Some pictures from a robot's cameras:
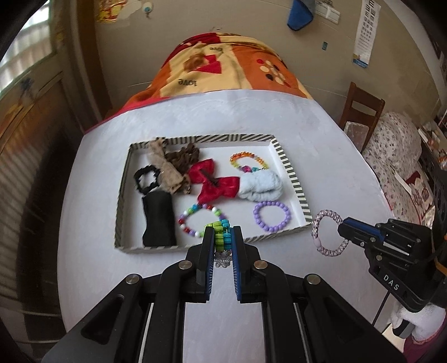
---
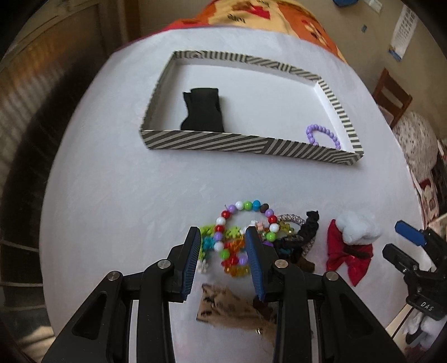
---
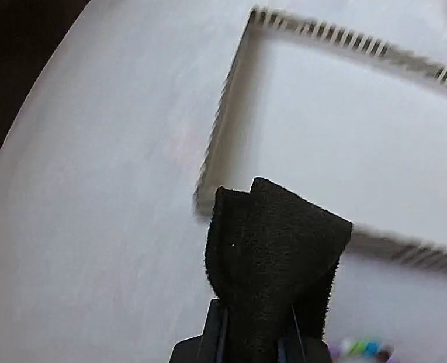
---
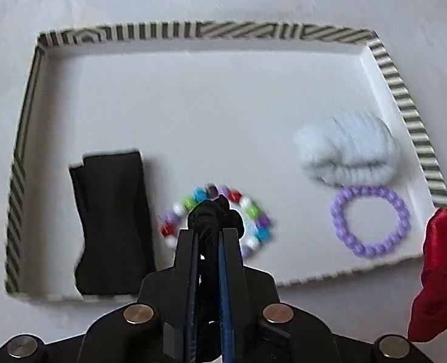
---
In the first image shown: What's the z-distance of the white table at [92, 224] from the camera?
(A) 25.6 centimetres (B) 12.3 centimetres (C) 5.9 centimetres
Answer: A
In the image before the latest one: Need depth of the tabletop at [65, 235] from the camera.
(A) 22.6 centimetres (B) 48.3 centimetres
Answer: A
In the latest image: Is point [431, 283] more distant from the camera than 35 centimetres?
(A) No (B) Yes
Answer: A
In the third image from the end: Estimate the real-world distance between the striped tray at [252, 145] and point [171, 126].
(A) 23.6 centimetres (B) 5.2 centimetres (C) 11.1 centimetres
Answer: C
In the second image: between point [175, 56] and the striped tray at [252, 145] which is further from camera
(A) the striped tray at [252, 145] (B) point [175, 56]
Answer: B
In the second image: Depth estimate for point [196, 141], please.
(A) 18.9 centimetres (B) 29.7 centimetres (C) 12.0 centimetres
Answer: A
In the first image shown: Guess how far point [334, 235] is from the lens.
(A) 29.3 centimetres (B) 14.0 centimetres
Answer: A
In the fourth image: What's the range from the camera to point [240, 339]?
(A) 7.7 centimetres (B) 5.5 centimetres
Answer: A
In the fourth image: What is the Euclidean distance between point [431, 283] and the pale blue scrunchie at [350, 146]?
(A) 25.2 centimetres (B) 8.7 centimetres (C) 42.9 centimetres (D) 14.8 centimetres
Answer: D
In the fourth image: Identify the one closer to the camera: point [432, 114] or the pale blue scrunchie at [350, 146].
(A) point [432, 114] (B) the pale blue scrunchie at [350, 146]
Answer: B
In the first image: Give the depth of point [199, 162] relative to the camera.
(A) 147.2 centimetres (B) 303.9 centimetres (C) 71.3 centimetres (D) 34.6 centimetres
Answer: D
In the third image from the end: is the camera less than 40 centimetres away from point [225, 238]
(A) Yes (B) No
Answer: A
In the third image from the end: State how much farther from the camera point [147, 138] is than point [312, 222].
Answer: 2.3 centimetres.
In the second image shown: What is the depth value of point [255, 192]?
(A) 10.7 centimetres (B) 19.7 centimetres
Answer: B
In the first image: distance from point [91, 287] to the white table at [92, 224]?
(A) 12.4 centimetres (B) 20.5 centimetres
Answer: A
